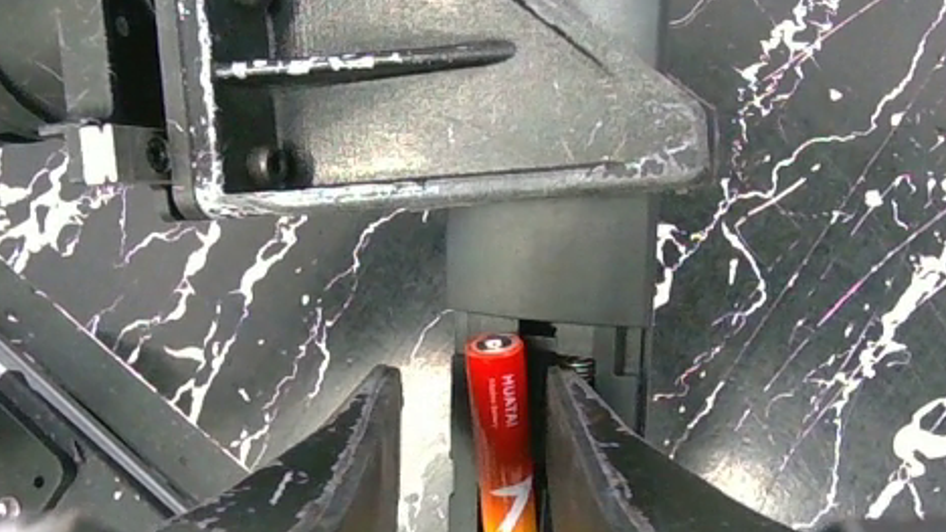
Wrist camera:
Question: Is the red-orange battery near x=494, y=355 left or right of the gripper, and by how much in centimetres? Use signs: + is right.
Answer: +0.3

